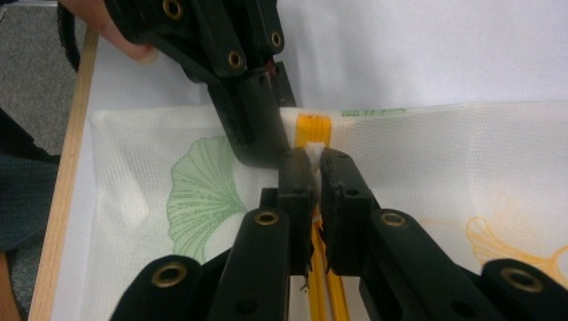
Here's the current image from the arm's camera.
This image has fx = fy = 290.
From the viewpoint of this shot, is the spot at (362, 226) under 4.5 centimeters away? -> nope
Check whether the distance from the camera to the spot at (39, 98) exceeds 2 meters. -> nope
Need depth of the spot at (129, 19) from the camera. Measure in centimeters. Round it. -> 8 centimeters
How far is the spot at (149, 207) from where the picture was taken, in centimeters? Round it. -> 14 centimeters
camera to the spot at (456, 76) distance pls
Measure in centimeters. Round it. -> 17 centimeters
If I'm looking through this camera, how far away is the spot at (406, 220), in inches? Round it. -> 3 inches
